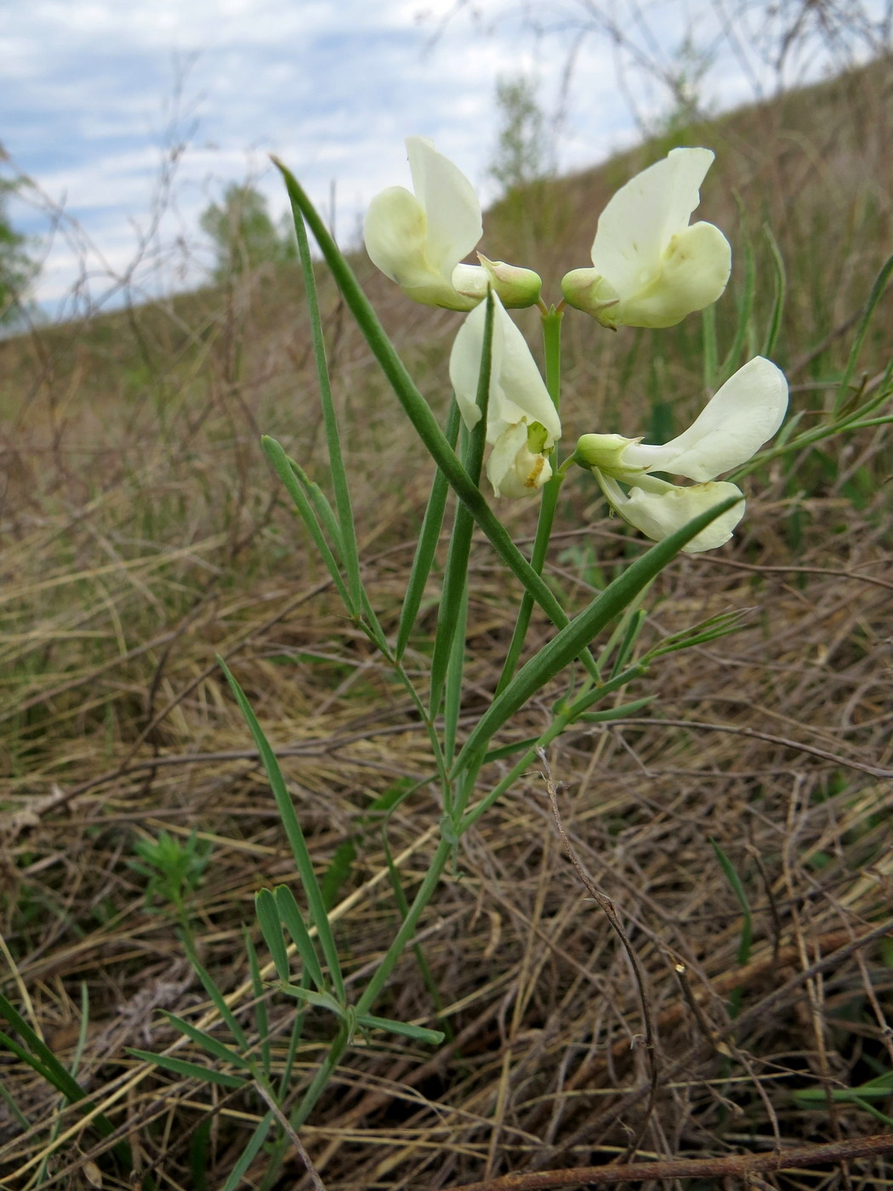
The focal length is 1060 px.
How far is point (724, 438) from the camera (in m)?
0.14
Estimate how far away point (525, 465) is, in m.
0.13
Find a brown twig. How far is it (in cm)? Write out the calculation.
Pixel: (625, 941)
Edges: (539, 748), (639, 1145)
Size in the image = sqrt((639 - 539)^2 + (1145 - 748)^2) = 409 px
True size: about 5.7 cm
Depth = focal length * true size / size in the image = 1060 * 5.7 / 409 = 14.8 cm
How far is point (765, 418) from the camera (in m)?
0.13
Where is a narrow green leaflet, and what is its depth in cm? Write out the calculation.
Pixel: (419, 404)
Edges: (273, 161), (559, 625)
Size in the image = sqrt((559 - 273)^2 + (625 - 161)^2) = 545 px
True size: about 6.1 cm
Depth = focal length * true size / size in the image = 1060 * 6.1 / 545 = 11.9 cm
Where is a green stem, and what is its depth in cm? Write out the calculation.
Pixel: (543, 506)
Edges: (500, 692), (561, 313)
Size in the image = sqrt((561 - 500)^2 + (692 - 313)^2) = 384 px
True size: about 5.1 cm
Depth = focal length * true size / size in the image = 1060 * 5.1 / 384 = 14.1 cm
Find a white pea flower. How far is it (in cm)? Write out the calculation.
Pixel: (691, 458)
Edges: (617, 511), (786, 390)
Size in the image = sqrt((786 - 617)^2 + (511 - 390)^2) = 208 px
True size: about 2.7 cm
Depth = focal length * true size / size in the image = 1060 * 2.7 / 208 = 13.8 cm
